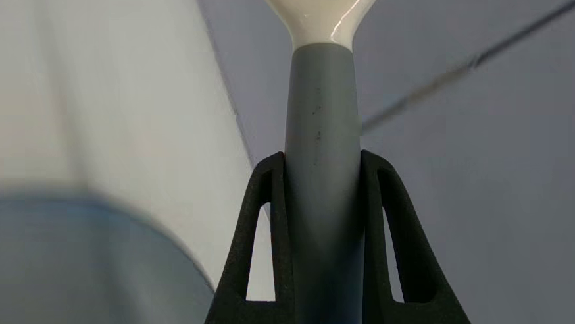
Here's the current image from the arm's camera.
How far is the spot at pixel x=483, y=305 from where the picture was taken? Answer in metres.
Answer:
0.288 m
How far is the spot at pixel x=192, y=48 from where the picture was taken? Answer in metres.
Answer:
0.387 m
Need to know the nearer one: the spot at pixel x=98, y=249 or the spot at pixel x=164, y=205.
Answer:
the spot at pixel x=98, y=249
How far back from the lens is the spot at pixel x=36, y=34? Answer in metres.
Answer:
0.303 m
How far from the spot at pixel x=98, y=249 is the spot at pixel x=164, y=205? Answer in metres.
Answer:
0.060 m
